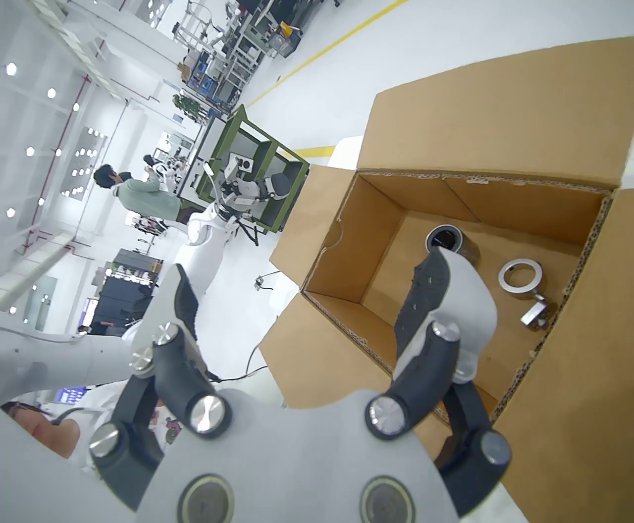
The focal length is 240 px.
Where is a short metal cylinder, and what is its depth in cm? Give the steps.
Pixel: (448, 236)
Edge pixels: (428, 234), (478, 250)
Size in the image = √((478 − 428)² + (250 − 234)²) = 52 px
Physical size ≈ 7.8 cm
Distance = focal length × physical size / size in the image = 240 × 7.8 / 52 = 36.0 cm
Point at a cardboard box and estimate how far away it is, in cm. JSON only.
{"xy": [511, 149], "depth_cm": 20.8}
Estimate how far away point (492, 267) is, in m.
0.332
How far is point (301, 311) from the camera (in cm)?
39.2
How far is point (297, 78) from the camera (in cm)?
312.5
